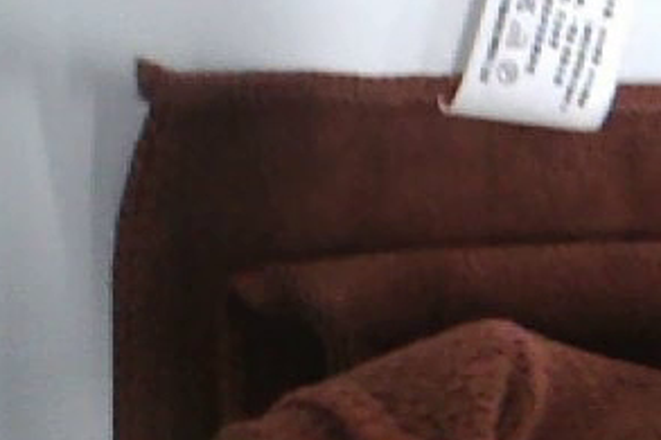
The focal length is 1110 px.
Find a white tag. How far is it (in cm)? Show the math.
Pixel: (540, 34)
Endpoints: (471, 20), (620, 65)
Apparent size = √((620 - 471)² + (65 - 20)²) = 156 px
Actual size ≈ 2.9 cm
Depth = focal length × actual size / apparent size = 1110 × 2.9 / 156 = 20.6 cm
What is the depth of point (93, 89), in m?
0.176
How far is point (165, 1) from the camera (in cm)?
18.0
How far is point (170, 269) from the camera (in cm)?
18.2
